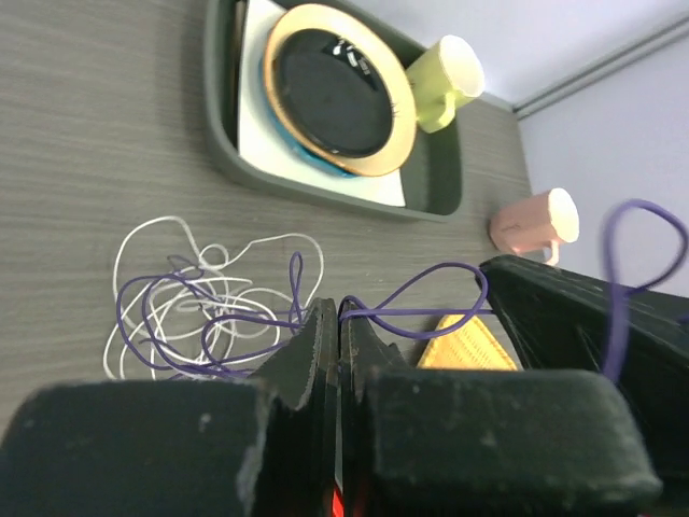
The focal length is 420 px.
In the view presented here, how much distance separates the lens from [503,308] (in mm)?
158

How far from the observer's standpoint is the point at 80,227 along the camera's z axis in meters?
0.34

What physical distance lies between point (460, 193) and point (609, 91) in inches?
16.65

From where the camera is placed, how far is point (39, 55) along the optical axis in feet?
1.14

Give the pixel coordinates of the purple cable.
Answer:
[420,312]

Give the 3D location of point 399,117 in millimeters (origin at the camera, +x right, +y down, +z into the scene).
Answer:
(65, -170, 503)

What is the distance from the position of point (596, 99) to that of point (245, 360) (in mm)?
763

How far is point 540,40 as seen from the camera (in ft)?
2.21

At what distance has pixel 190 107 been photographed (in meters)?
0.42

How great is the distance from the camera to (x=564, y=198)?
620mm

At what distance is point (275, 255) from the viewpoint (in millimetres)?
442

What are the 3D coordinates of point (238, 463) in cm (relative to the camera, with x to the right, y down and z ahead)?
(-0.8, 1.5, 3.2)

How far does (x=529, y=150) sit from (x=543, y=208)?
0.31 m

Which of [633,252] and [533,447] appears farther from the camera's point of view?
[633,252]

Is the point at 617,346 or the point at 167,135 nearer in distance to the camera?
the point at 617,346

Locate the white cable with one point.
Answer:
[162,220]

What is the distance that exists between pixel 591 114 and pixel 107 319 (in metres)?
0.83

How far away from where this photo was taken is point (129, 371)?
33.8 centimetres

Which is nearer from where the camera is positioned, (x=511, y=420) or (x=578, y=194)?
(x=511, y=420)
